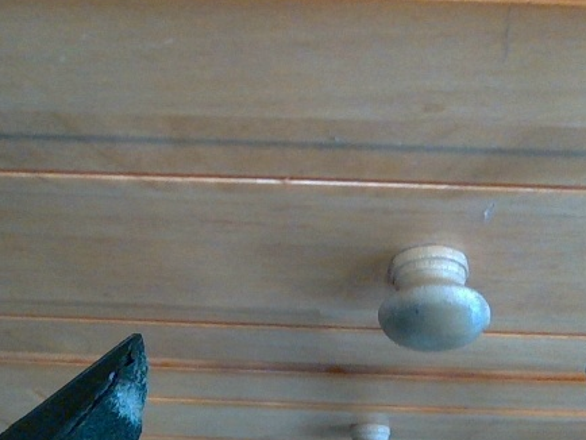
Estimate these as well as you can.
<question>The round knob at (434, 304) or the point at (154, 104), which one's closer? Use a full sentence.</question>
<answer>Depth-wise, of the point at (154, 104) and the round knob at (434, 304), the nearer is the point at (154, 104).</answer>
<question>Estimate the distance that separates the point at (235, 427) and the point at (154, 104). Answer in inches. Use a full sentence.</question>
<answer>The direct distance between the point at (235, 427) and the point at (154, 104) works out to 8.2 in.</answer>
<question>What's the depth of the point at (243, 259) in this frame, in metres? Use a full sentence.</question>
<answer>The point at (243, 259) sits 0.128 m from the camera.</answer>
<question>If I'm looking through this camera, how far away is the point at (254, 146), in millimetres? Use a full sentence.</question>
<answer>From where the picture was taken, the point at (254, 146) is about 96 mm away.</answer>
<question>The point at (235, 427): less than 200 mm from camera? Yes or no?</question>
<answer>no</answer>
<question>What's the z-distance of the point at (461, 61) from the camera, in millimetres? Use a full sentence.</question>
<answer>Looking through the camera, the point at (461, 61) is about 78 mm away.</answer>
